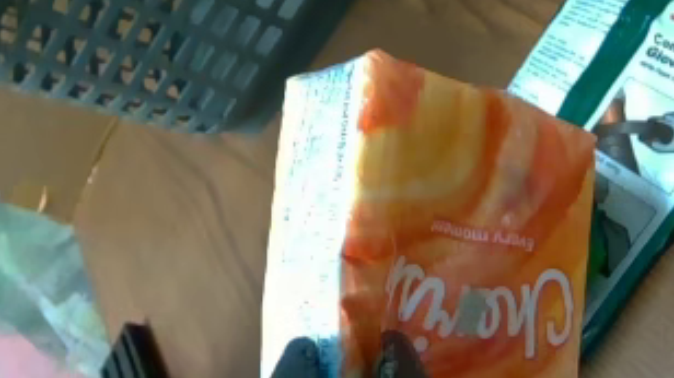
If you stretched a string from pixel <57, 374> straight to pixel <609, 121>, how long would it be?
=> About 1.029 metres
Which is closer to where the photo was taken from, pixel <44, 313> or pixel <272, 140>?
=> Pixel <272, 140>
So how far is pixel <3, 357> from pixel <272, 140>?
=> About 0.693 metres
Depth-wise, which is further back, pixel <340, 252> or pixel <57, 374>?
=> Pixel <57, 374>
Quick one: depth of pixel <609, 121>?
=> About 0.346 metres
If you measured straight from pixel <44, 313> to pixel <79, 352> with a ruler, what would you get?
=> About 0.099 metres
how far away is pixel <3, 357> from the camera in this shot
=> About 1.080 metres
